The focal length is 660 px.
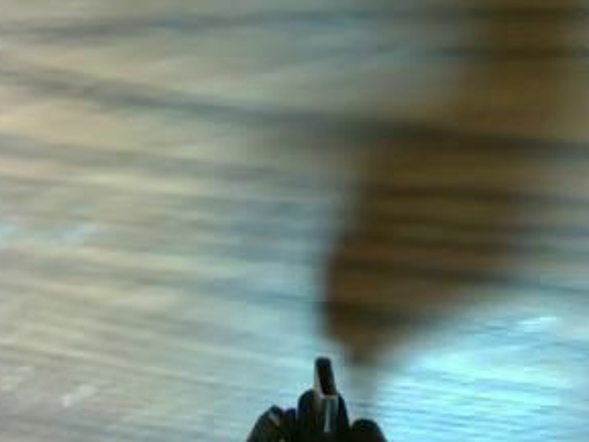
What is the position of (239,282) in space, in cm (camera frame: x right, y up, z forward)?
(-0.9, -1.0, 10.8)

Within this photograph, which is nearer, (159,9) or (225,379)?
(159,9)

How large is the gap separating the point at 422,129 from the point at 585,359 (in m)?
0.044

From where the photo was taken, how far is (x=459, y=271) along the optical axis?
0.097 meters

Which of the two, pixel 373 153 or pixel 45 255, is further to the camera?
pixel 45 255

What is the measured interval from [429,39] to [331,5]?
0.54 inches

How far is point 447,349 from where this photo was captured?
0.103 m

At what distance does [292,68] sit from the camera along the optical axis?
9.1 cm

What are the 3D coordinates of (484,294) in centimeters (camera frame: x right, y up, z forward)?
(2.9, -1.1, 9.8)

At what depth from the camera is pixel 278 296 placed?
0.107 meters

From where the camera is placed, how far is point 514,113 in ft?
0.281

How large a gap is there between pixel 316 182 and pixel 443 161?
0.019m

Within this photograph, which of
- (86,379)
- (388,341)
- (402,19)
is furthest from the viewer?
(86,379)

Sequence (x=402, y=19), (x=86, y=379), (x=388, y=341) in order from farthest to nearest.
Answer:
(x=86, y=379), (x=388, y=341), (x=402, y=19)

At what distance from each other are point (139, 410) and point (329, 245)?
53 millimetres

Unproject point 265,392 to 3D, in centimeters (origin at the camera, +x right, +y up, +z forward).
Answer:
(-0.5, -3.0, 11.6)

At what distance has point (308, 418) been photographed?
8.9 centimetres

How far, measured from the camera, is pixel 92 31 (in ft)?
0.316

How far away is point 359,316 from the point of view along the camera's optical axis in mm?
105

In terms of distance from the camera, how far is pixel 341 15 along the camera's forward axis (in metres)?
0.086

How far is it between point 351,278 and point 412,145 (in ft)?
0.077

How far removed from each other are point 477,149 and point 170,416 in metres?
0.075
